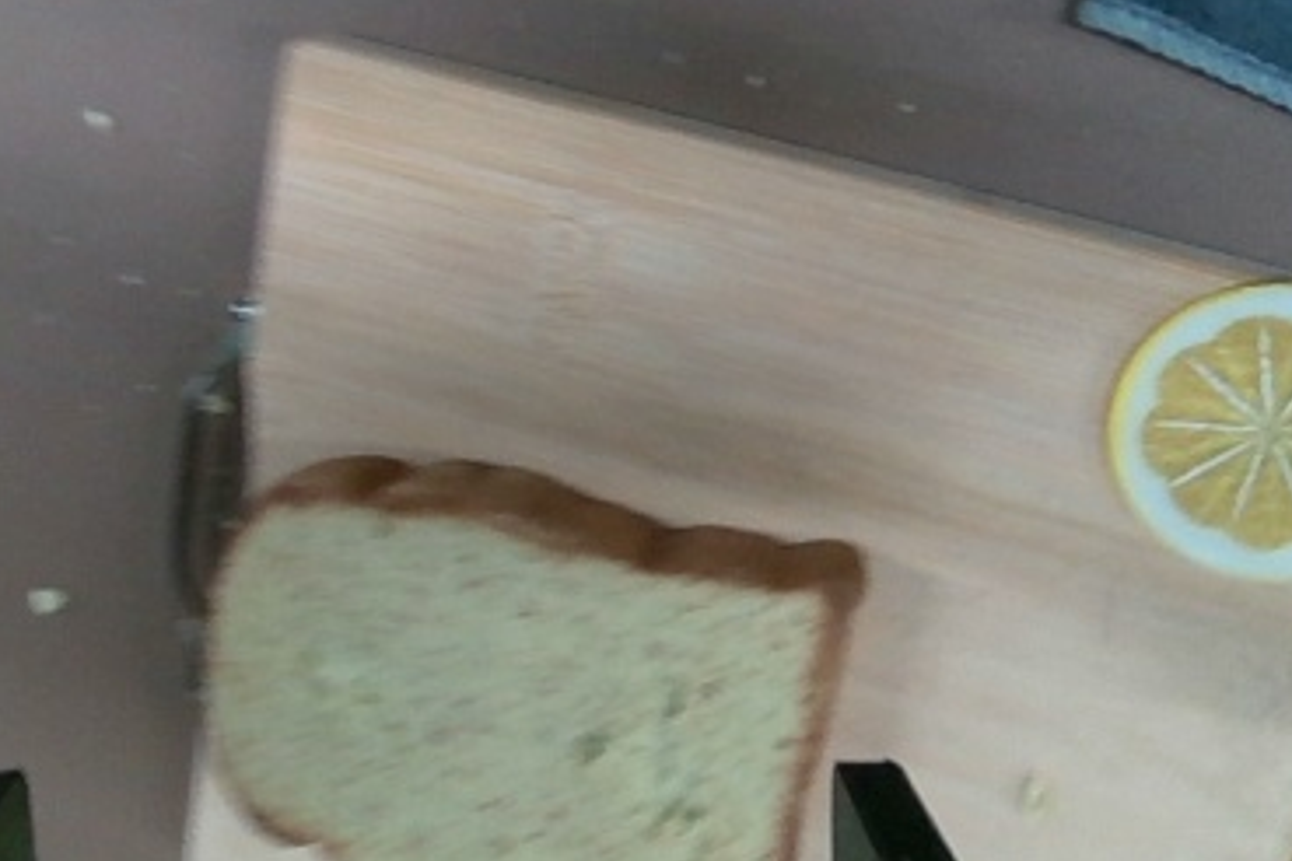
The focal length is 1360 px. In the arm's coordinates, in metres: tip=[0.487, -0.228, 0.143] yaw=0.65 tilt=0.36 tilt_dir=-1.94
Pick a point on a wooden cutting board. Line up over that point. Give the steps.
Wooden cutting board: pixel (684, 320)
Where the gripper would land: (656, 397)
Error right in the picture ≈ 0.005 m
Error up in the picture ≈ 0.018 m
Picture right, in the arm's axes = (cos(yaw), sin(yaw)) = (cos(0.65), sin(0.65)) = (0.796, 0.605)
Picture up, in the arm's axes = (-sin(yaw), cos(yaw)) = (-0.605, 0.796)
Move = error right × picture right + error up × picture up = 0.005 × (0.796, 0.605) + 0.018 × (-0.605, 0.796) = (-0.007, 0.017) m
Target = tip + move = (0.487, -0.228) + (-0.007, 0.017) = (0.480, -0.211) m
Distance to move = √((-0.007)² + 0.017²) = 0.018 m
Lined up before the move (within 0.02 m)? 0.018 < 0.02, so yes
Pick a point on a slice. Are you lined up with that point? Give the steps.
Slice: pixel (537, 705)
Where the gripper would land: (656, 397)
Error right in the picture ≈ -0.022 m
Error up in the picture ≈ -0.066 m
Picture right, in the arm's axes = (cos(yaw), sin(yaw)) = (cos(0.65), sin(0.65)) = (0.796, 0.605)
Picture up, in the arm's axes = (-sin(yaw), cos(yaw)) = (-0.605, 0.796)
Move = error right × picture right + error up × picture up = -0.022 × (0.796, 0.605) + (-0.066) × (-0.605, 0.796) = (0.022, -0.066) m
Target = tip + move = (0.487, -0.228) + (0.022, -0.066) = (0.509, -0.294) m
Distance to move = √(0.022² + (-0.066)²) = 0.070 m
Lined up (within 0.02 m)? 0.070 ≥ 0.02, so no
